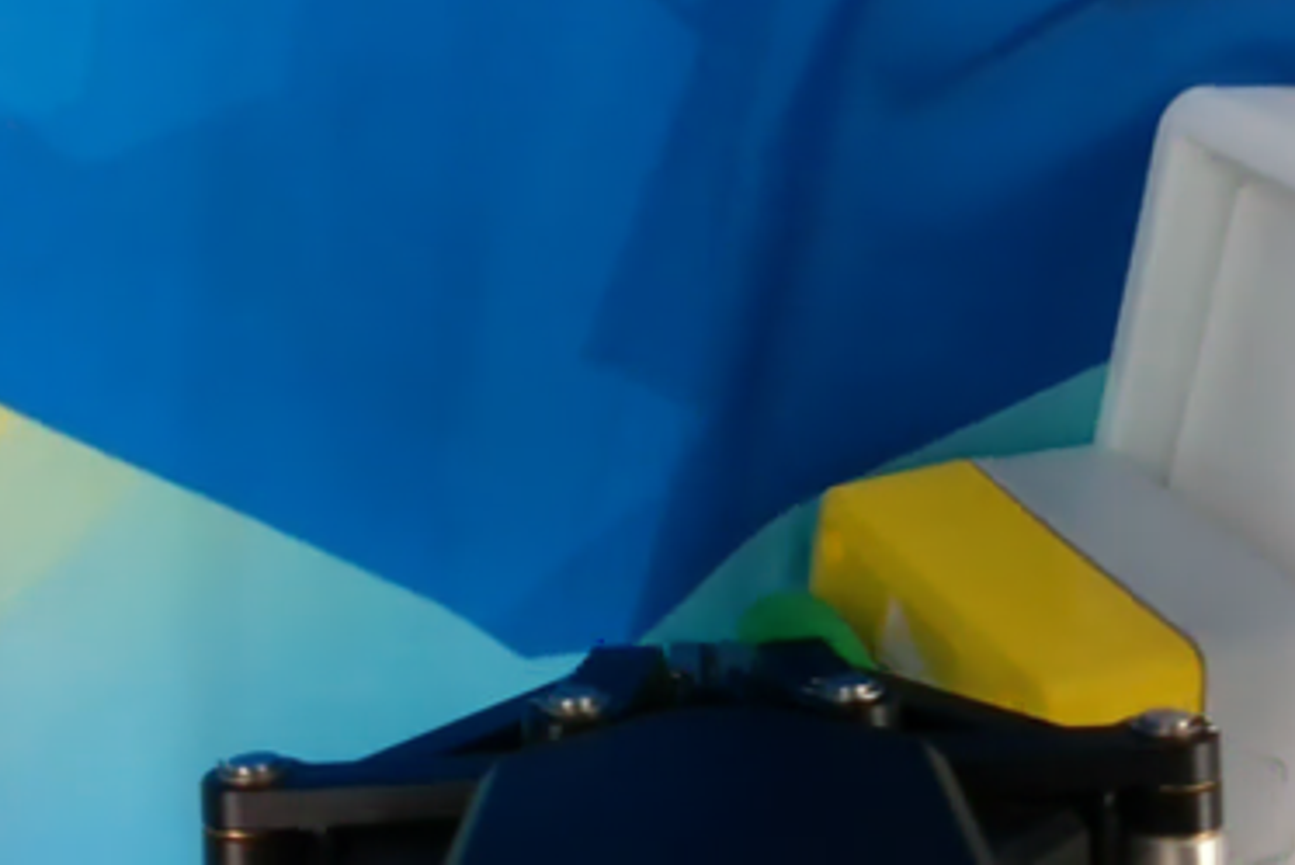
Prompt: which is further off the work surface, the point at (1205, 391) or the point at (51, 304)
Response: point at (1205, 391)

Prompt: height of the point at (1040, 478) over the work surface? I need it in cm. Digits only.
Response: 1.6

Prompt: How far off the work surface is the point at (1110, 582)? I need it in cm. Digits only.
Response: 5.2

